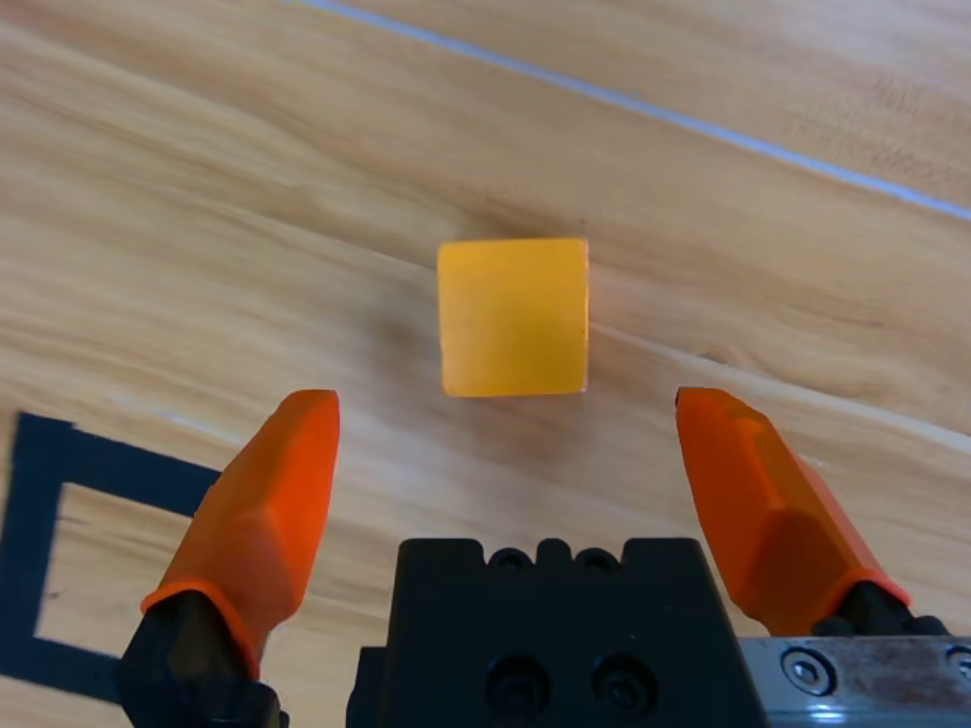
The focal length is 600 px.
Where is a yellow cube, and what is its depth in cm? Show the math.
Position in the image: (513, 296)
Edges: (511, 240), (516, 394)
Span in the image = √((516 - 511)² + (394 - 240)²) = 154 px
True span ≈ 4.0 cm
Depth = focal length × true span / span in the image = 600 × 4.0 / 154 = 15.6 cm
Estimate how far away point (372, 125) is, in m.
0.183
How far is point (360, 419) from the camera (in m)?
0.200
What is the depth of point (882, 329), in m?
0.191
